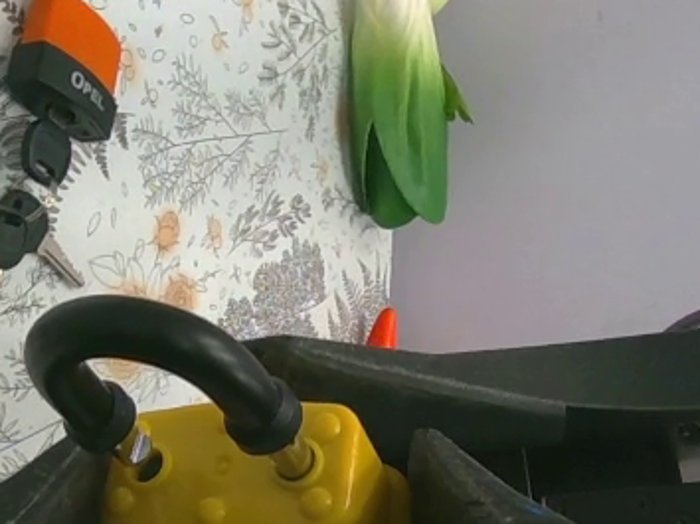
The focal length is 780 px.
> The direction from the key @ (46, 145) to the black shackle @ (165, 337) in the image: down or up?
down
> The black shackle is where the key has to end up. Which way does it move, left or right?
right
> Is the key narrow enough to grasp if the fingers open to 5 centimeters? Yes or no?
yes
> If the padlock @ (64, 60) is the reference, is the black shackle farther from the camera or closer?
closer
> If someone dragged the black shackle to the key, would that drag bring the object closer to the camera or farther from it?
farther
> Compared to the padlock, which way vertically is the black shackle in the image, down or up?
down
